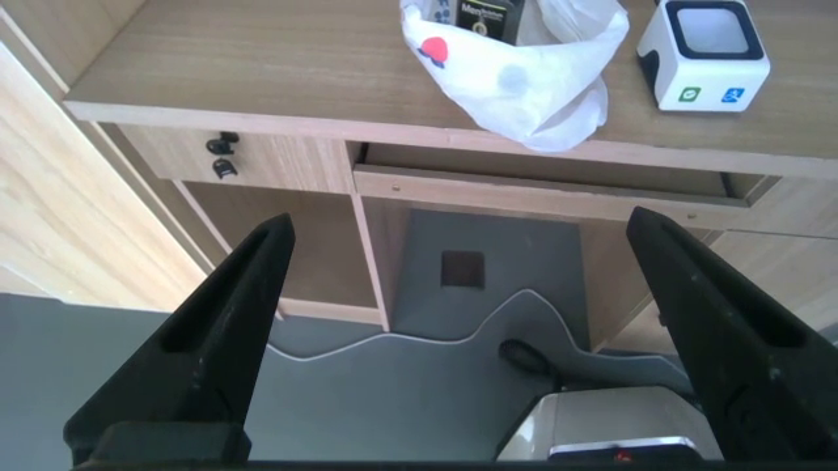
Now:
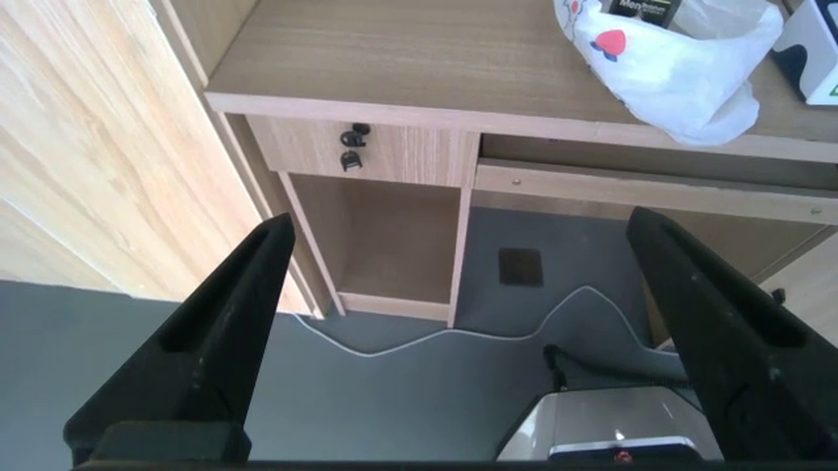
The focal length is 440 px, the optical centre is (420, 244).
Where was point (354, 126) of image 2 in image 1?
[221, 134]
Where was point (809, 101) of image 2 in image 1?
[661, 106]
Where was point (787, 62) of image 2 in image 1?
[647, 66]
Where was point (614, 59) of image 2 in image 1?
[442, 66]
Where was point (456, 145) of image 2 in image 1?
[325, 153]
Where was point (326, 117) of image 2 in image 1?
[192, 125]
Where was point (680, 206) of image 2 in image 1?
[560, 210]
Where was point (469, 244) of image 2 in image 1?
[412, 247]
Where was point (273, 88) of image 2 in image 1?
[132, 97]
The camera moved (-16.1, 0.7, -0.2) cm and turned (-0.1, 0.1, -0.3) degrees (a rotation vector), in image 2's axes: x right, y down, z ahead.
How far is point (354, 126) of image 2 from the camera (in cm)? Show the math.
In image 1: (221, 134)
Lens distortion: small
With the camera's turn undone = (221, 134) rotated by (0.1, -0.1, 0.3) degrees = (221, 132)
Disparity in x = 221 - 354 = -133 px
Pixels from centre = 221 - 420 = -199 px
Depth = (focal length · move right - pixels from centre · move ahead) / disparity = (440 · (-16.1) - (-199) · (-0.2)) / (-133) = (-7084 - 39.8) / (-133) = -7123.8 / (-133) = 53.6 cm
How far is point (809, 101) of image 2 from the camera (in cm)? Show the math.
In image 1: (661, 106)
Lens distortion: small
With the camera's turn undone = (661, 106) rotated by (0.1, -0.1, 0.3) degrees = (661, 107)
Disparity in x = 661 - 809 = -148 px
Pixels from centre = 661 - 420 = 241 px
Depth = (focal length · move right - pixels from centre · move ahead) / disparity = (440 · (-16.1) - 241 · (-0.2)) / (-148) = (-7084 - (-48.2)) / (-148) = -7035.8 / (-148) = 47.5 cm
